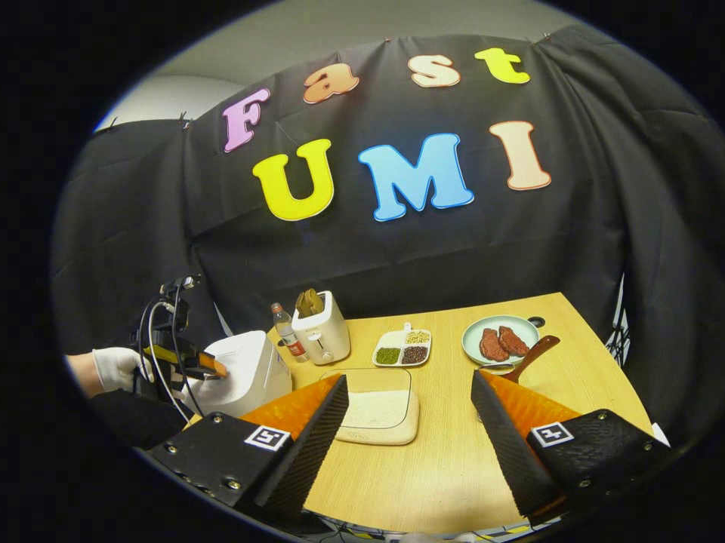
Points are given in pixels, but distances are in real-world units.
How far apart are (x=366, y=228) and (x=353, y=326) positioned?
0.392m

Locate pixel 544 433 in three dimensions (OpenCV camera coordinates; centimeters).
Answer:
(6.1, 6.7, 4.9)

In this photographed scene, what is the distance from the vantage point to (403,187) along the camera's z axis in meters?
0.773

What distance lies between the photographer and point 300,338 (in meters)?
0.629

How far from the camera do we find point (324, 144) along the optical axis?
76.6 centimetres

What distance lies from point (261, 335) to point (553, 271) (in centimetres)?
98.2

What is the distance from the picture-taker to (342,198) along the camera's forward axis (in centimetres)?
82.8

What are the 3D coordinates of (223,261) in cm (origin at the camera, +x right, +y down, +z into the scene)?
(-65.1, -5.6, 100.3)

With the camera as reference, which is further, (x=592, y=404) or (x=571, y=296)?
(x=571, y=296)

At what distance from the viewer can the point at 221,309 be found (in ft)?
3.498

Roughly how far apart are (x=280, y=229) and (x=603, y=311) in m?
1.375

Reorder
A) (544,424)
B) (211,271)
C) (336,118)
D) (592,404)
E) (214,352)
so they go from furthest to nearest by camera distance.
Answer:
(211,271), (336,118), (214,352), (592,404), (544,424)

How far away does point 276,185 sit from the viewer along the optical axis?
33.28 inches

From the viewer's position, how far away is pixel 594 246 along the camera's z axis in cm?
57.5

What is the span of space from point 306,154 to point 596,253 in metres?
1.151

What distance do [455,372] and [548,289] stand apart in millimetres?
576

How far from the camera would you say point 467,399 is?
1.300 ft

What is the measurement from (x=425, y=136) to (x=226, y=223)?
2.942ft

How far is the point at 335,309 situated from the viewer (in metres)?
0.715

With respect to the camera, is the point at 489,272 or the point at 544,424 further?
the point at 489,272

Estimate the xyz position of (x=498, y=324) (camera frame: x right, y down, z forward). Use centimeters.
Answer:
(36.7, 16.8, 58.0)

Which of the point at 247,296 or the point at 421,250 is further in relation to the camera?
the point at 247,296

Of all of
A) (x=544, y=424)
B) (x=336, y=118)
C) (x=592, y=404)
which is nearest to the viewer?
(x=544, y=424)
